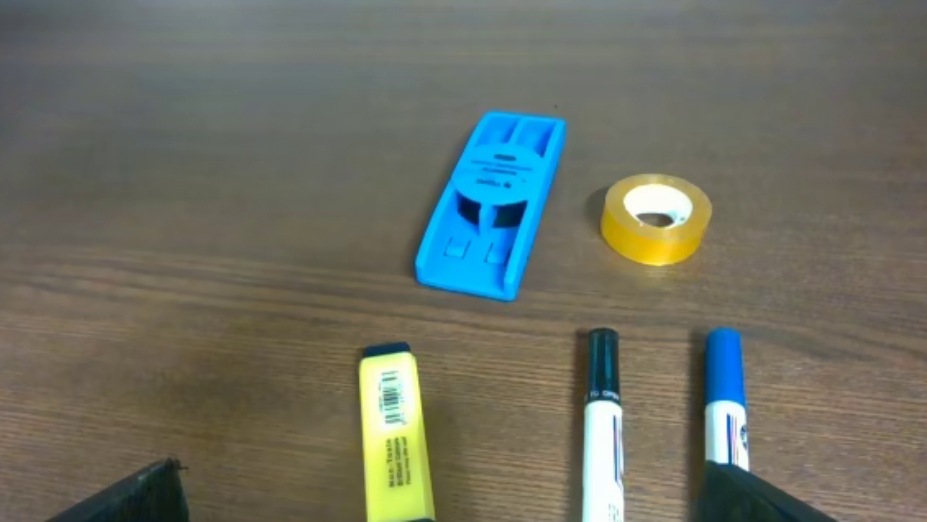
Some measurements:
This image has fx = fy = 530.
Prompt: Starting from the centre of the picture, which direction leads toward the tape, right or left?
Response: Right

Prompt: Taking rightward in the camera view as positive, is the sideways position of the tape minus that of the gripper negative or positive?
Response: Positive

